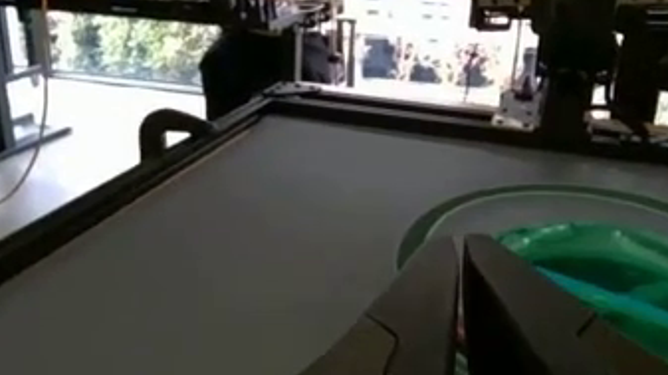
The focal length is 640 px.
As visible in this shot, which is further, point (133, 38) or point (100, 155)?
point (133, 38)

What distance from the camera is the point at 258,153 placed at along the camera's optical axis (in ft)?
2.254

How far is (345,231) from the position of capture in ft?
1.730

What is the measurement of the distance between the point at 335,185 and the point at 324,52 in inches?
74.62

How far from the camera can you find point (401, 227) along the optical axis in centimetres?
53.5

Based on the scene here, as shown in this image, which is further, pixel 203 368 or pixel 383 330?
pixel 203 368

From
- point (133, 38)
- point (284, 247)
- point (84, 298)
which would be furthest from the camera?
point (133, 38)

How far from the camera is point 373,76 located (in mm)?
3243

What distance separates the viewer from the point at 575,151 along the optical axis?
2.325ft

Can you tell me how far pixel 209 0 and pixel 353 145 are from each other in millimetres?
1504

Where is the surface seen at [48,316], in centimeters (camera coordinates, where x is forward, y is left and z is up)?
(42.7, 17.9, -8.0)

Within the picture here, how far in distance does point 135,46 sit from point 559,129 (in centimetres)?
303.8

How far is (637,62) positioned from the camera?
0.985 m

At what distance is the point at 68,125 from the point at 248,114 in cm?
276.4

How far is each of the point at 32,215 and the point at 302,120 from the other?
192.0 centimetres

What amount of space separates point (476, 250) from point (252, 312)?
346 mm

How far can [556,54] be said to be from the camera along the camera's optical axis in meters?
0.678

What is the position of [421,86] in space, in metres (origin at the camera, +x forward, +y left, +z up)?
(3.172, -0.440, 0.508)

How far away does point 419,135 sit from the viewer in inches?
29.70

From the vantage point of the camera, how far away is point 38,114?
3.223 m

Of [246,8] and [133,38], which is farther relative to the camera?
[133,38]

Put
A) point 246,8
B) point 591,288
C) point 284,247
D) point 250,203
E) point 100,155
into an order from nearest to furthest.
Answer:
point 591,288 → point 284,247 → point 250,203 → point 246,8 → point 100,155

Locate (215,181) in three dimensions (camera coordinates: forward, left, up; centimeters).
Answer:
(61.9, 11.0, 0.7)
